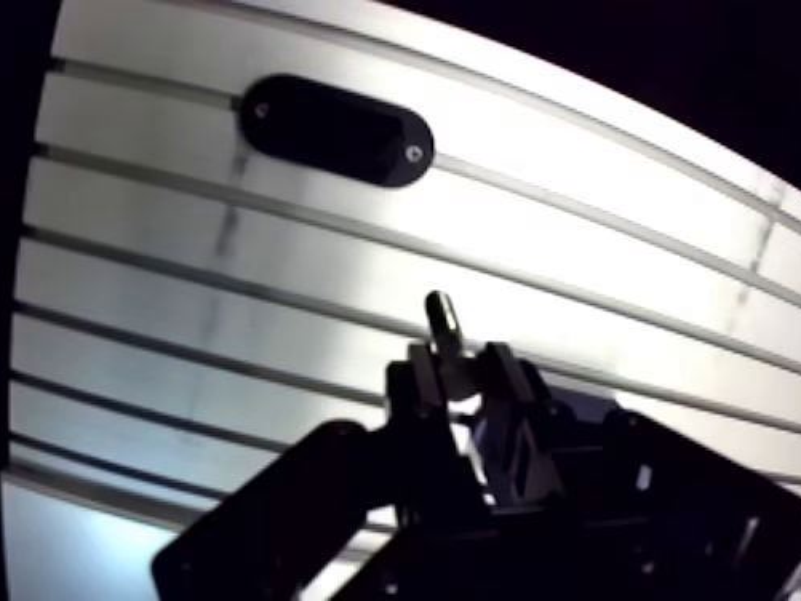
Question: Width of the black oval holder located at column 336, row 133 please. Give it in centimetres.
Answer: 4.4 centimetres

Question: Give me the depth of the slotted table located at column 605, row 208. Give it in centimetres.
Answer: 34.1 centimetres

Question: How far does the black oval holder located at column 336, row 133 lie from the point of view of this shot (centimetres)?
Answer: 30.9 centimetres

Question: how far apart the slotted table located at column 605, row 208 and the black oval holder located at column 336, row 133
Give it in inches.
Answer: 6.5 inches

